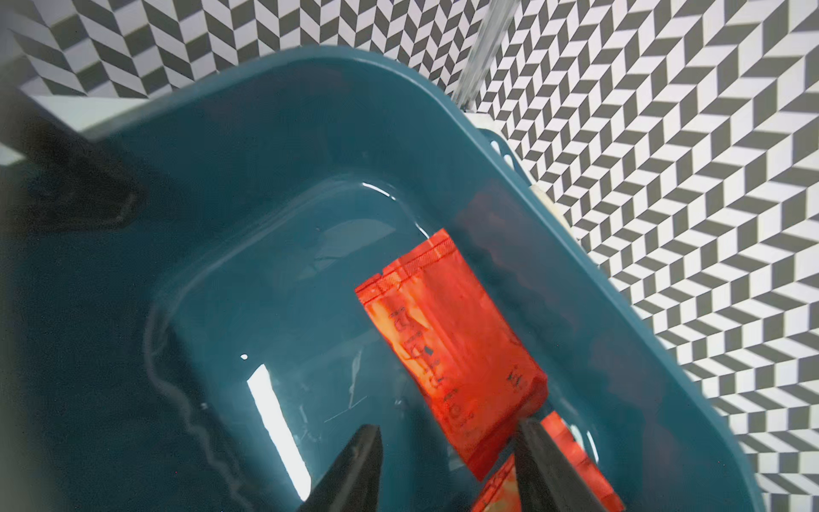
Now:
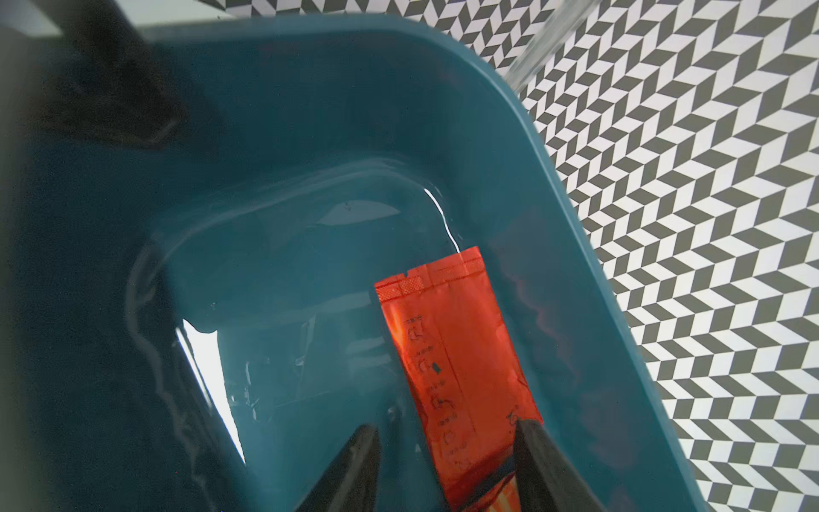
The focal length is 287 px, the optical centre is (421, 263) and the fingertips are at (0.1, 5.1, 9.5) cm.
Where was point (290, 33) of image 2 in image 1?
[209, 92]
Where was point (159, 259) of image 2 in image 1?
[166, 314]
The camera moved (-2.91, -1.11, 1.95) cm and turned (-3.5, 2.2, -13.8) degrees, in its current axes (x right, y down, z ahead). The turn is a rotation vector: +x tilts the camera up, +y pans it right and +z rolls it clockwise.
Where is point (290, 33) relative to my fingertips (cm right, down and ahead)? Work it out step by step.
Same point in image 1: (209, 92)
Lens distortion: small
With the camera's turn undone = (209, 92) rotated by (3.5, -2.2, 13.8) degrees = (234, 11)
Disparity in x = 234 − 290 = -56 px
Pixels from centre = 234 − 421 = -187 px
Depth = (focal length × move right − pixels from centre × move ahead) ÷ disparity = (287 × (-2.91) − (-187) × 1.95) ÷ (-56) = (-835.17 − (-364.65)) ÷ (-56) = -470.52 ÷ (-56) = 8.4 cm
Right of the camera ≈ -3.9 cm
Down from the camera ≈ -6.3 cm
From the fingertips = (right, down, depth) − fingertips = (-3.9, -6.3, 8.4) − (0.1, 5.1, 9.5) = (-4.0, -11.4, -1.1) cm
If I closed now, would that point be between the fingertips? no
